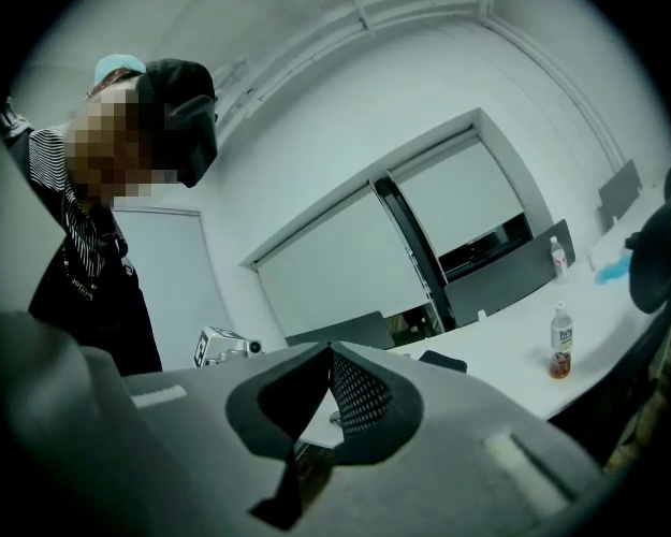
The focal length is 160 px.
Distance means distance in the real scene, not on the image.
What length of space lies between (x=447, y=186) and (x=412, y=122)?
0.423 m

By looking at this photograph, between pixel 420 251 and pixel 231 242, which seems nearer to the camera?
pixel 420 251

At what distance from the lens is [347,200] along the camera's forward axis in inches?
40.75

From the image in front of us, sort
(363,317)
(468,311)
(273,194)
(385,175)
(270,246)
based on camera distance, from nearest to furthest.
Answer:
1. (468,311)
2. (363,317)
3. (385,175)
4. (273,194)
5. (270,246)

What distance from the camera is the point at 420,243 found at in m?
0.952

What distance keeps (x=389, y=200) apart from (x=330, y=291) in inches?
29.51

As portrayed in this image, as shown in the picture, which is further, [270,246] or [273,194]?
[270,246]

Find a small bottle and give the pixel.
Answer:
[560, 343]

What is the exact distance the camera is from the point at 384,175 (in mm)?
967

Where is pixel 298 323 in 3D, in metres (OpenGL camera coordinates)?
(-0.304, -0.464, -1.300)

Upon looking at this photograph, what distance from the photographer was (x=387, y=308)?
3.260 ft

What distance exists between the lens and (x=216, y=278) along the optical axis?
3.721 feet

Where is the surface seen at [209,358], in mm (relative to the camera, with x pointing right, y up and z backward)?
(-175, -127, -176)

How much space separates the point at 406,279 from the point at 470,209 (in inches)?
22.92

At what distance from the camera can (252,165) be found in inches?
47.39

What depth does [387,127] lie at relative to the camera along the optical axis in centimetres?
72.7

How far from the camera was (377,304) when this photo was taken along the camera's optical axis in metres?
1.019

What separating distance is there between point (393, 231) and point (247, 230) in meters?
1.165
